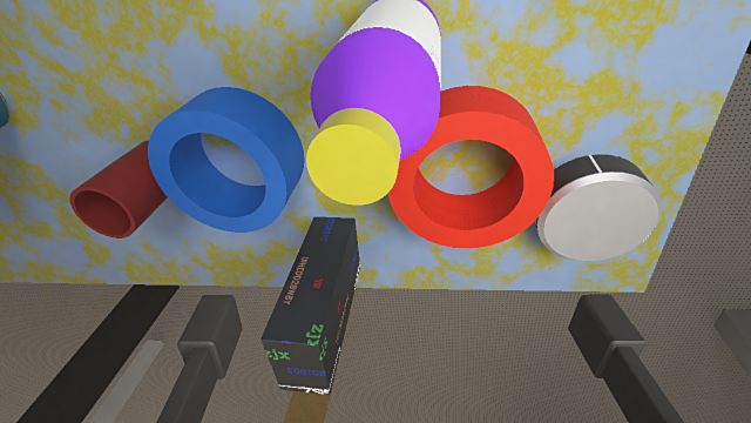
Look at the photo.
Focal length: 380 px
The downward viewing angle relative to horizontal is 52 deg.
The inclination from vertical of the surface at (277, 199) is 89 deg.
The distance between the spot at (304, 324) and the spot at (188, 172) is 16.3 cm.
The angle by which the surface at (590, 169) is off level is 88 deg.
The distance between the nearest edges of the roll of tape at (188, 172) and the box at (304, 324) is 3.4 cm.
